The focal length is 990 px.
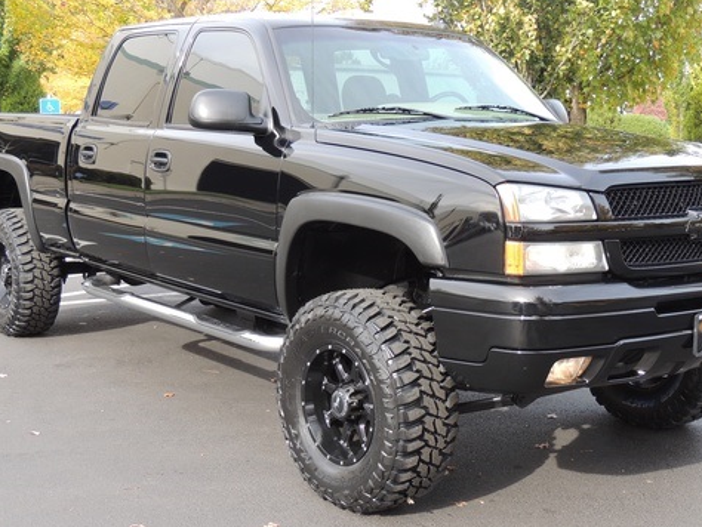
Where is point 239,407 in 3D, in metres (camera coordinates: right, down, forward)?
(-0.60, 0.78, 5.36)

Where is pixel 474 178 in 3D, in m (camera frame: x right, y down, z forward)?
(0.44, -0.30, 3.46)

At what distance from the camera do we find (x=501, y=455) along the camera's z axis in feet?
15.2

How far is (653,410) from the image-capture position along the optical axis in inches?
192

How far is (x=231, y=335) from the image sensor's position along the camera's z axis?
4.64 meters

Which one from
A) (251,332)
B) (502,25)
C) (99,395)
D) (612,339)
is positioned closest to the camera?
(612,339)

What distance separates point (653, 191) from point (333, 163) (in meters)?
1.26

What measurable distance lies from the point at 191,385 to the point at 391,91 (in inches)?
86.5

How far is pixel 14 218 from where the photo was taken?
6753 millimetres

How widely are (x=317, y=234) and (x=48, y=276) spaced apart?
3.03 metres

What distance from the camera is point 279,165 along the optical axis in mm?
4291

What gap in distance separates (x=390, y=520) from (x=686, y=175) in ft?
5.77

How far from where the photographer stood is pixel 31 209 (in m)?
6.44

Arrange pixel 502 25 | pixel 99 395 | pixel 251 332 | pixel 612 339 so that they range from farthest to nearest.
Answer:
1. pixel 502 25
2. pixel 99 395
3. pixel 251 332
4. pixel 612 339

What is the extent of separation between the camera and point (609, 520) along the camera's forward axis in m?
3.85

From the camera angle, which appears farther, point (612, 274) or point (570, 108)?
point (570, 108)

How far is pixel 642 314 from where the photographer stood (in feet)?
11.3

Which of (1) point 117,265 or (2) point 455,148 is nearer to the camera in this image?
(2) point 455,148

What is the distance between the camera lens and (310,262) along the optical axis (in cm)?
435

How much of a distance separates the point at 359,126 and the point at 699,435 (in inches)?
92.3

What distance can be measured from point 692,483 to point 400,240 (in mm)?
1739

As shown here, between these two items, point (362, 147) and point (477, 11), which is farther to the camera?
point (477, 11)

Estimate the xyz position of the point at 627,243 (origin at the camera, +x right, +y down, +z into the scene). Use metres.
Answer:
(1.01, -0.07, 3.55)
